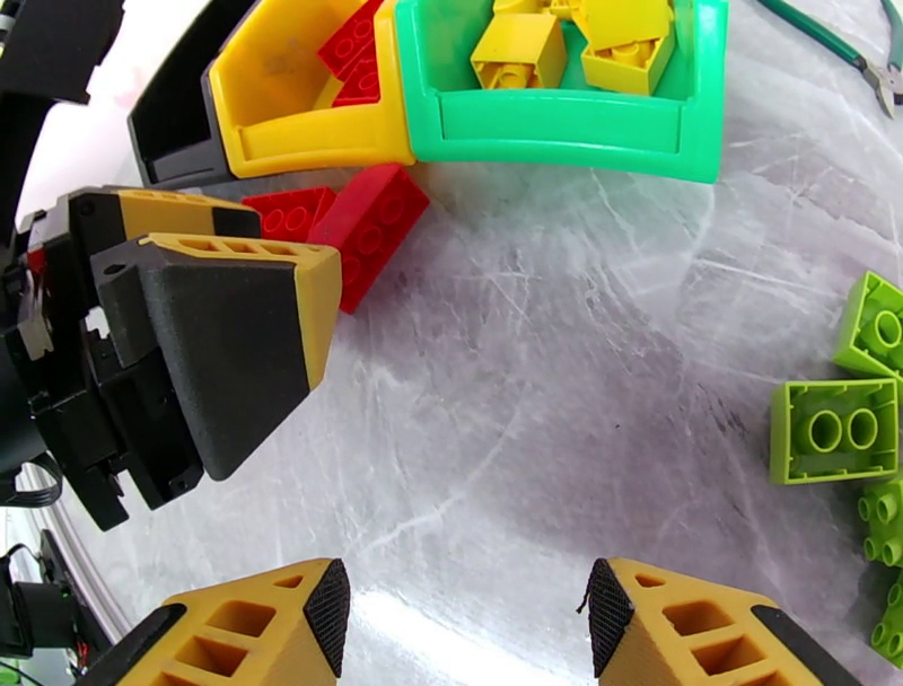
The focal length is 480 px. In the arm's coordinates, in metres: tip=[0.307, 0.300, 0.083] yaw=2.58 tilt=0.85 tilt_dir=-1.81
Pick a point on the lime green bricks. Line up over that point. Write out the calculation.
Lime green bricks: at (836, 429)
Where the gripper would land: (543, 545)
Offset right in the picture ≈ 0.103 m
Offset up in the picture ≈ 0.027 m
Picture right, in the arm's axes = (cos(yaw), sin(yaw)) = (cos(2.58), sin(2.58)) = (-0.846, 0.533)
Picture up, in the arm's axes = (-sin(yaw), cos(yaw)) = (-0.533, -0.846)
Move = offset right · picture right + offset up · picture up = 0.103 · (-0.846, 0.533) + 0.027 · (-0.533, -0.846) = (-0.102, 0.032) m
New position = tip + move = (0.307, 0.300) + (-0.102, 0.032) = (0.205, 0.332) m
Distance to move = √((-0.102)² + 0.032²) = 0.107 m
Lined up to begin with (within 0.02 m)? 0.107 ≥ 0.02, so no
